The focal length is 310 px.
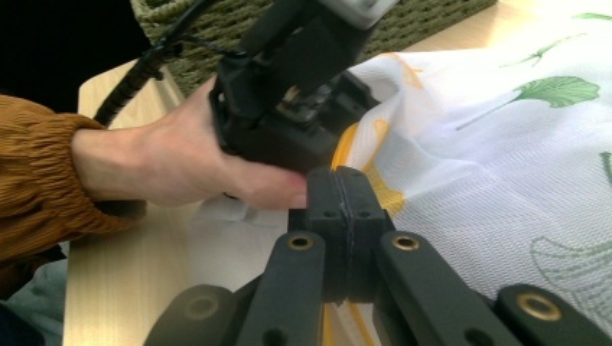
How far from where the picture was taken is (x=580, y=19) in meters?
0.307

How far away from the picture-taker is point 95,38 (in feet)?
2.398

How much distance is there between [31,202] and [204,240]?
10.9 cm

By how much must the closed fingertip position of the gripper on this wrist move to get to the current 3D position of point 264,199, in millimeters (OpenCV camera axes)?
(-29, 5, 42)

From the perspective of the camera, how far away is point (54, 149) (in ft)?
0.648

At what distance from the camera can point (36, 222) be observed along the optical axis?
7.96 inches

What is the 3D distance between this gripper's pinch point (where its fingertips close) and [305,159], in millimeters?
40

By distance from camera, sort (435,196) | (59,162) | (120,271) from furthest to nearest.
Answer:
(120,271)
(59,162)
(435,196)

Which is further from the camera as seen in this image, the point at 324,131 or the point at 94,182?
the point at 94,182

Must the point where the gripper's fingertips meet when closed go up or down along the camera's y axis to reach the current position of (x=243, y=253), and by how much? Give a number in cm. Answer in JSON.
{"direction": "down", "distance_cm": 4.6}

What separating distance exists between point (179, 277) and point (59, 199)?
92 mm

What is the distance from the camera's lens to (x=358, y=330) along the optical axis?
6.63 inches

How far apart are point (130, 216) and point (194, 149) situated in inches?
4.64

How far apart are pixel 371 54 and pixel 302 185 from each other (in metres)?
0.223

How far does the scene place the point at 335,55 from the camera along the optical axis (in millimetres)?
127

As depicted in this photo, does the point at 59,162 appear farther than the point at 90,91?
No

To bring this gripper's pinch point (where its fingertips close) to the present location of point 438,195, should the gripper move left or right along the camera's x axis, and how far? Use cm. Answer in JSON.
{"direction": "right", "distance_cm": 6.0}

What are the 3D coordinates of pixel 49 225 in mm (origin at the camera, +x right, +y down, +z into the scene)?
(-170, 35, 208)

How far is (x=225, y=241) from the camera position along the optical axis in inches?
8.82

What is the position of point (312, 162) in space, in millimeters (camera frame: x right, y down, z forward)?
(4, -6, 150)

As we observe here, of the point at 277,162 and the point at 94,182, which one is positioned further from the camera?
the point at 94,182

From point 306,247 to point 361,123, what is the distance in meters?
0.104

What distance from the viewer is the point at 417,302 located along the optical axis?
5.4 centimetres

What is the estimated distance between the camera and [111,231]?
9.17 inches

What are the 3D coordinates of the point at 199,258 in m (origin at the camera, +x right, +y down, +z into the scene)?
(-0.074, 0.060, 0.220)

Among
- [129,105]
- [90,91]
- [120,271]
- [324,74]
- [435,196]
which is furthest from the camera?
[90,91]

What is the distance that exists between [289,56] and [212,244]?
15.0cm
